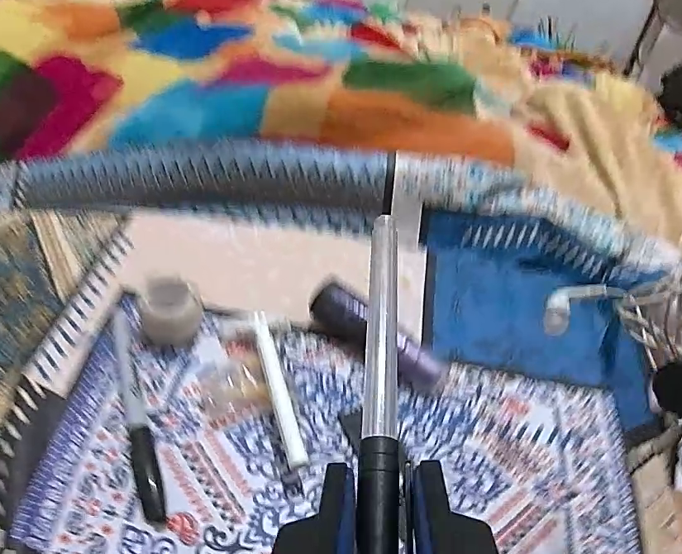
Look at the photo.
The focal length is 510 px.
Input: I want to know how far the white pen seen at <283, 398> is from the purple tube seen at <422, 367>. Measure in cm. Format: JSON
Output: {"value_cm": 7.8}
Input: What's the z-distance of pixel <246, 501> from the camera, in cm? Format: JSON
Output: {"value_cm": 20.9}
Input: Measured from the camera, is the patterned bedsheet seen at <237, 513> farther than the purple tube seen at <422, 367>? Format: JSON
Output: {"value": false}
Input: What is the direct line distance between the patterned bedsheet seen at <237, 513> and the small grey jar seen at <171, 311>, in cm? Format: JSON
Output: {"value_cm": 11.0}
Input: Work out how far the small grey jar seen at <171, 311> is from the camera's viewpoint. Measure in cm. Format: JSON
Output: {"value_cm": 25.7}
Input: Is pixel <350, 63> nearer the camera than the white pen seen at <283, 398> is? Format: JSON
Output: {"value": false}
Input: Please report the distance between the lens and pixel <134, 229>. Measure in cm. Format: JSON
Output: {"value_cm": 33.5}
Input: From this vantage point, how far off is the black pen seen at <142, 447>, in cm? Format: JSON
Output: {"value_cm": 21.4}
